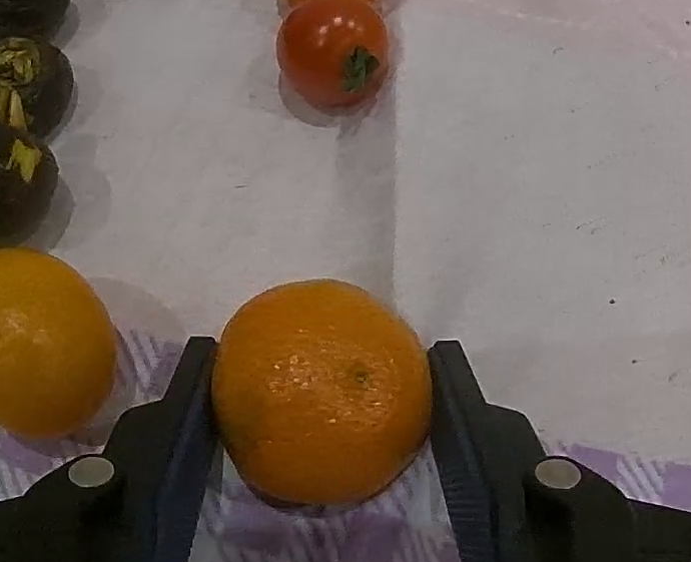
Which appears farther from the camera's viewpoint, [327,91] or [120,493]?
[327,91]

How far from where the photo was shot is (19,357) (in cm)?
9.8

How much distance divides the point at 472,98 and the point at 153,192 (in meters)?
0.09

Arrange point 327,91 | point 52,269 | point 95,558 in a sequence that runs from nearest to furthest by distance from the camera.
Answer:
point 95,558 < point 52,269 < point 327,91

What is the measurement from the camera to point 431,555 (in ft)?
0.36

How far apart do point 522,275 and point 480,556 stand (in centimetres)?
8.2

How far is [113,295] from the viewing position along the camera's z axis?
0.14 meters

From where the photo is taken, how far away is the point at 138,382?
12.9 cm

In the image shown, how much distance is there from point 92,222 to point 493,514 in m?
0.12

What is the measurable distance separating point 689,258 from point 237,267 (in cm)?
12.1

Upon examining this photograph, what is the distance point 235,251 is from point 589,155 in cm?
10.2

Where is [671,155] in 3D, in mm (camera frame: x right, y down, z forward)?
(101, -35, 169)

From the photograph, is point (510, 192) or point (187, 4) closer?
point (510, 192)

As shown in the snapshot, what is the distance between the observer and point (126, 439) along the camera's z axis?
0.09 meters

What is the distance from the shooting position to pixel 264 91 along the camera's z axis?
169mm

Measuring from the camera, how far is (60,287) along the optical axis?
107 mm

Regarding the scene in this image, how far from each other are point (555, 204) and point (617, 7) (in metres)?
0.10

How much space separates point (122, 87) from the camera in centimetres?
16.7

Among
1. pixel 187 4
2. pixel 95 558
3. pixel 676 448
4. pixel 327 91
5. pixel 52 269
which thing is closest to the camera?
pixel 95 558

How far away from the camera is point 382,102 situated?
0.17m

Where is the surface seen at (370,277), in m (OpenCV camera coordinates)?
(0.006, -0.001, 0.142)

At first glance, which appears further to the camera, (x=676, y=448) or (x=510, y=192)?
(x=510, y=192)

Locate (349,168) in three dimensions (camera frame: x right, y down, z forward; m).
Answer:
(0.001, -0.029, 0.157)
